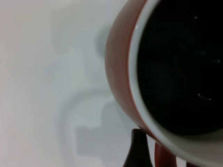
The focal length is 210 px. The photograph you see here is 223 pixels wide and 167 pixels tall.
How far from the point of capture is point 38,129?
18.3cm

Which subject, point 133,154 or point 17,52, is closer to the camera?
point 133,154

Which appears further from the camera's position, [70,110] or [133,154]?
[70,110]

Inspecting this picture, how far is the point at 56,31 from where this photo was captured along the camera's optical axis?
0.175 metres

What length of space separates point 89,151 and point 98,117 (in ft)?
0.107

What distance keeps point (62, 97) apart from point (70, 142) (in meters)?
0.041

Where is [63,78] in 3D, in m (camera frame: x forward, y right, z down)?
(0.180, -0.039, -0.006)

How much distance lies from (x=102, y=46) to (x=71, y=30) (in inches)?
1.13

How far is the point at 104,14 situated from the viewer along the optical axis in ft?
0.576

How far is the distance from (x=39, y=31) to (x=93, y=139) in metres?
0.103

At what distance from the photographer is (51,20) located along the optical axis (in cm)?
17.3

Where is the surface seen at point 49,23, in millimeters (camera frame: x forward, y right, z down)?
(173, -49, -50)

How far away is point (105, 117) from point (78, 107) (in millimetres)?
26

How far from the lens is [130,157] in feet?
0.307

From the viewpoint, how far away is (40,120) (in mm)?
182

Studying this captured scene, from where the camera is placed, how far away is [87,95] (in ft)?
0.602

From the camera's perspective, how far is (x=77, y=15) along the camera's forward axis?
174 millimetres

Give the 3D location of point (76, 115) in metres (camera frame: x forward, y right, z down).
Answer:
(0.185, -0.029, 0.026)

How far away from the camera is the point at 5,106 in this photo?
0.586 feet
